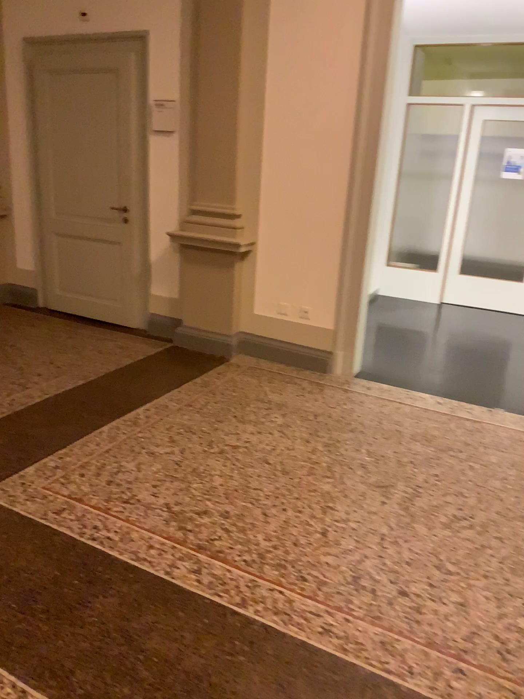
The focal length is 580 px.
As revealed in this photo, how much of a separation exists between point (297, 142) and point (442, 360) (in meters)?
1.97

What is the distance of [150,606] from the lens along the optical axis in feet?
6.34

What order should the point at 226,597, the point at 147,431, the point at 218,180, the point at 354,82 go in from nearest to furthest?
the point at 226,597 → the point at 147,431 → the point at 354,82 → the point at 218,180

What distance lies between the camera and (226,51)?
3.95 m

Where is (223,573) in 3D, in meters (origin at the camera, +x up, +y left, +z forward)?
(-0.84, 0.13, 2.10)

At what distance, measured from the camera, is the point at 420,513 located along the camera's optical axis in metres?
2.55

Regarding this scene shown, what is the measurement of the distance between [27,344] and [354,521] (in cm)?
300

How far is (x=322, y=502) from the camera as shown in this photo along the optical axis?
259cm

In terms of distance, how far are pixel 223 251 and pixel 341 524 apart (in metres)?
2.37

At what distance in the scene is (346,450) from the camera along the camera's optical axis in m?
3.08

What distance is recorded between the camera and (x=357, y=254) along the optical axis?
3965 mm

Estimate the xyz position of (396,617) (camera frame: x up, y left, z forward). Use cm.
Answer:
(-93, -45, 196)

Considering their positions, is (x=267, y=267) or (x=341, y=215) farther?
(x=267, y=267)

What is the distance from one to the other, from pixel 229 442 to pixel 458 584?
1.36 metres

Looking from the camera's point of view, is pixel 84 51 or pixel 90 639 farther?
pixel 84 51

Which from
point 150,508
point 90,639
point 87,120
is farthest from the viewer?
point 87,120

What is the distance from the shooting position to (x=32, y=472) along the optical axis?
266cm

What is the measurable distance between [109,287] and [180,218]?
996 mm

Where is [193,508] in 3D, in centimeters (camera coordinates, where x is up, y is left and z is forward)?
(-71, 29, 249)

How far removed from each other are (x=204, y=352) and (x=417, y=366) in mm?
1626

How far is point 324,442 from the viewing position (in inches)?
124

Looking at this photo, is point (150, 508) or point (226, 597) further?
point (150, 508)

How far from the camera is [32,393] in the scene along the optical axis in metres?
3.52
